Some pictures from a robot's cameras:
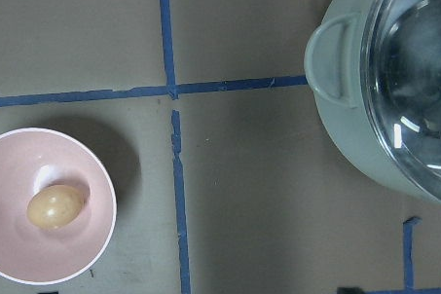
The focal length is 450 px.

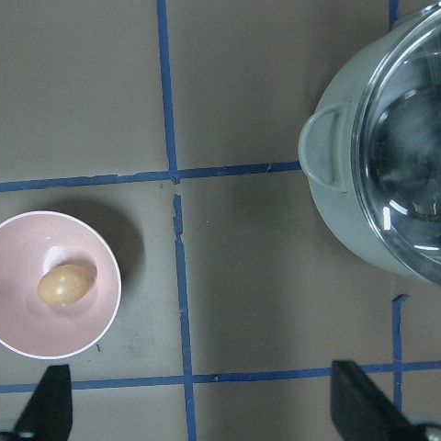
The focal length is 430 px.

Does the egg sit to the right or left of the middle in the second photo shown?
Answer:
left
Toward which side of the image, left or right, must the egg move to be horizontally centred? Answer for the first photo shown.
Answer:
right
